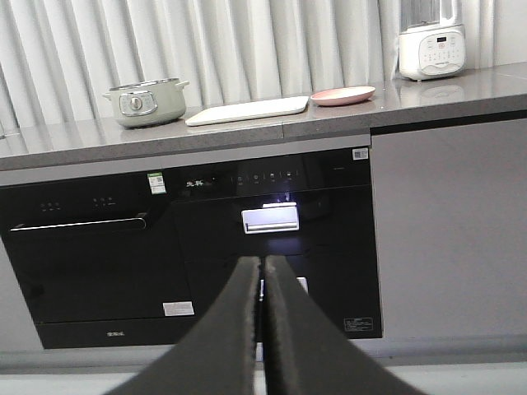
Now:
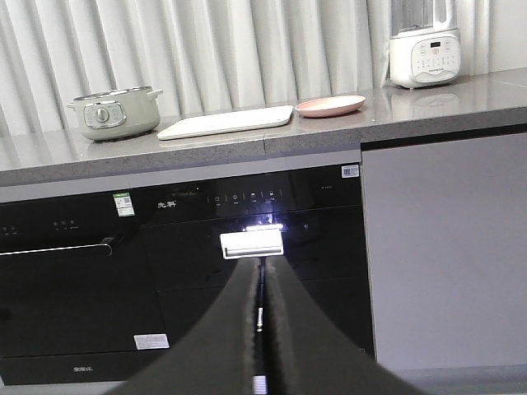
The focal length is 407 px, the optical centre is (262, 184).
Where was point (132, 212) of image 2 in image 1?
[163, 190]
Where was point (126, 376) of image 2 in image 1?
[156, 341]
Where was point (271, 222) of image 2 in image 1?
[288, 200]
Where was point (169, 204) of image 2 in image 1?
[196, 183]
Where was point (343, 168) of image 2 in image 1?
[354, 151]
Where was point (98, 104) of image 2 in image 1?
[131, 93]
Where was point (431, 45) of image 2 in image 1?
[438, 40]
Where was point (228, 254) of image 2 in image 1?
[249, 229]
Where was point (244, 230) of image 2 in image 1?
[263, 207]
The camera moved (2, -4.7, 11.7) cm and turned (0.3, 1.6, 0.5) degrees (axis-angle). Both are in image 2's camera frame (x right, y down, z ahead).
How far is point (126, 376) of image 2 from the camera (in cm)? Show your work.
In image 1: (156, 341)
Lens distortion: small
Corrected for the turn = (156, 341) rotated by (-0.3, -1.6, -0.5) degrees = (145, 346)
Disparity in y = 346 - 376 = -30 px
Pixels from centre = 346 - 184 = 162 px
Depth = (focal length * move down - pixels from centre * move ahead) / disparity = (407 * (-4.7) - 162 * 11.7) / (-30) = (-1912.9 - 1895.4) / (-30) = -3808.3 / (-30) = 126.9 cm
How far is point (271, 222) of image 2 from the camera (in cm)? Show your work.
In image 1: (288, 200)
Lens distortion: small
Corrected for the turn = (288, 200) rotated by (-0.3, -1.6, -0.5) degrees = (277, 202)
Disparity in y = 202 - 222 = -20 px
Pixels from centre = 202 - 184 = 18 px
Depth = (focal length * move down - pixels from centre * move ahead) / disparity = (407 * (-4.7) - 18 * 11.7) / (-20) = (-1912.9 - 210.6) / (-20) = -2123.5 / (-20) = 106.2 cm
